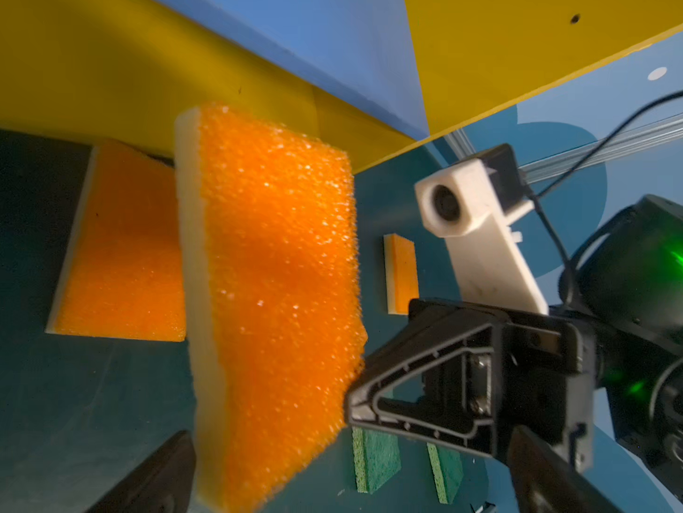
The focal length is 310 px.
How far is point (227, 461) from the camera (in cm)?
9.4
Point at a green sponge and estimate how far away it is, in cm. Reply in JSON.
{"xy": [378, 459], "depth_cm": 37.4}
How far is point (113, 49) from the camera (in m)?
0.219
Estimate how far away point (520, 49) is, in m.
0.263
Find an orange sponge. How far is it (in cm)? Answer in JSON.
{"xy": [265, 185], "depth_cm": 11.0}
